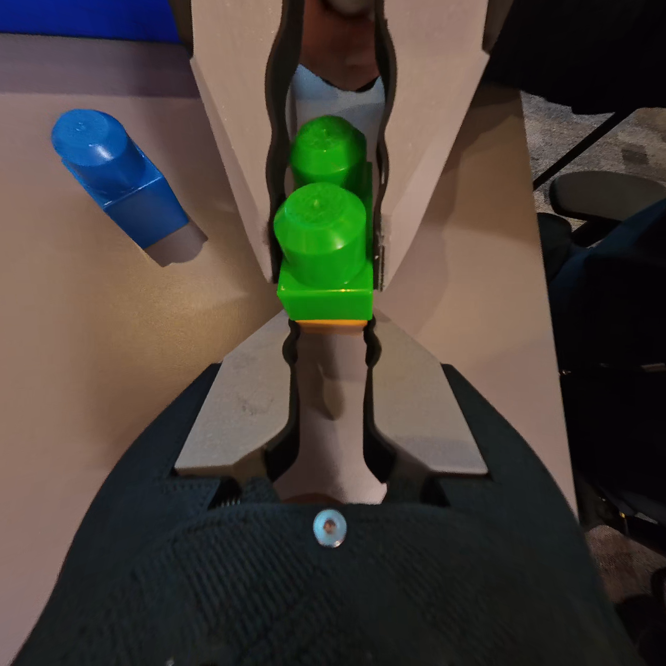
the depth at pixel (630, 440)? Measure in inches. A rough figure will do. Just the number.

11

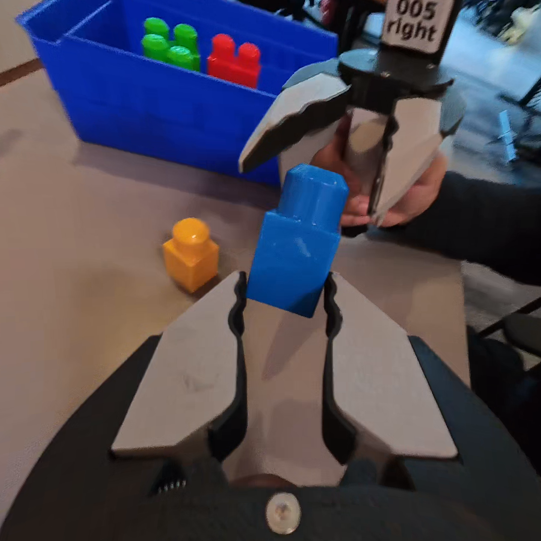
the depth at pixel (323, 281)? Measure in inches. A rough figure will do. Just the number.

5

